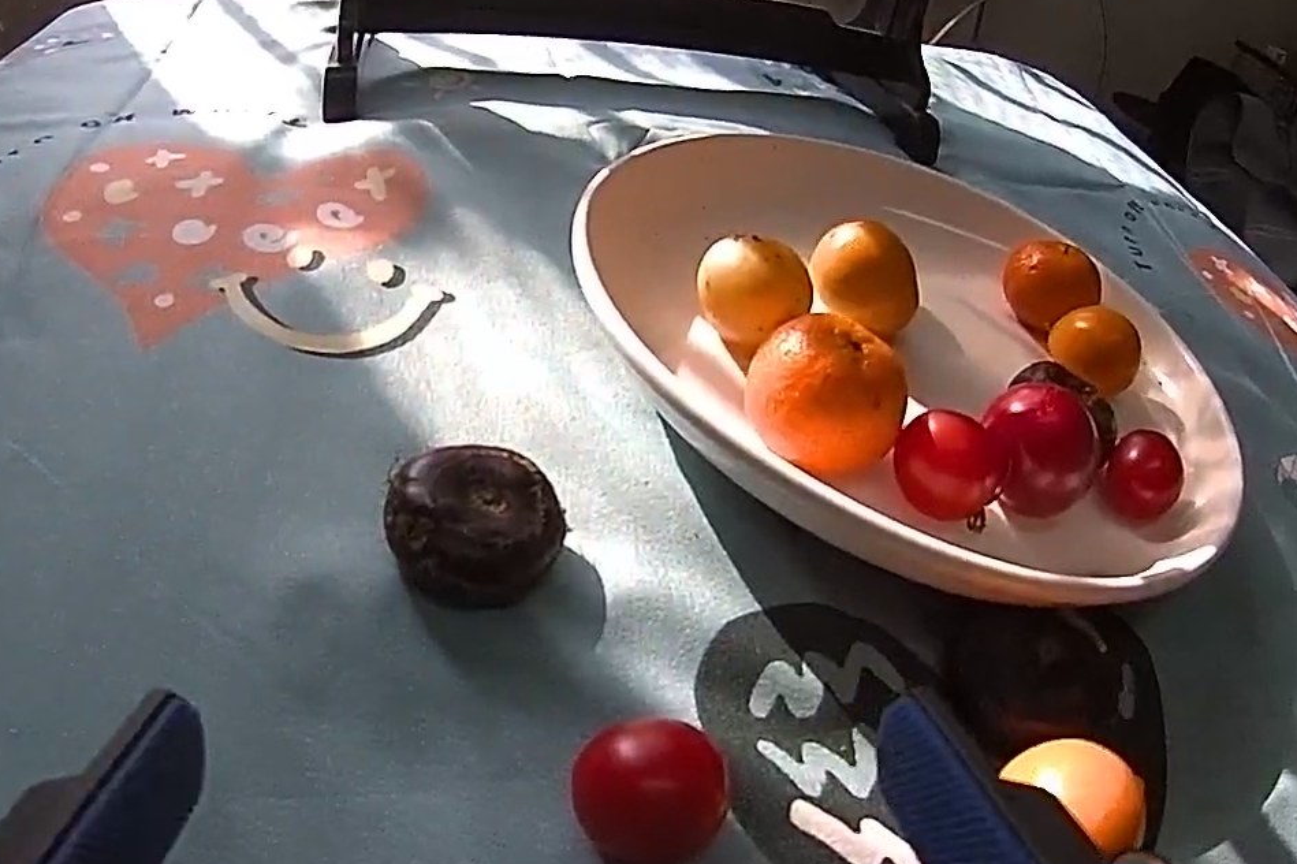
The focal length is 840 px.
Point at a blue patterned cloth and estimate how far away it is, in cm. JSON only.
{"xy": [55, 431], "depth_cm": 21.4}
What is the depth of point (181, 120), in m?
0.361
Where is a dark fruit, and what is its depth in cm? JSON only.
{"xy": [472, 517], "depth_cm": 19.4}
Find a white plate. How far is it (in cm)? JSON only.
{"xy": [647, 220], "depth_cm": 30.2}
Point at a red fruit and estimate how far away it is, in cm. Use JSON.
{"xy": [647, 788], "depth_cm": 14.7}
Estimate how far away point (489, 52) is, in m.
0.478
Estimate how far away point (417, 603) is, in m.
0.195
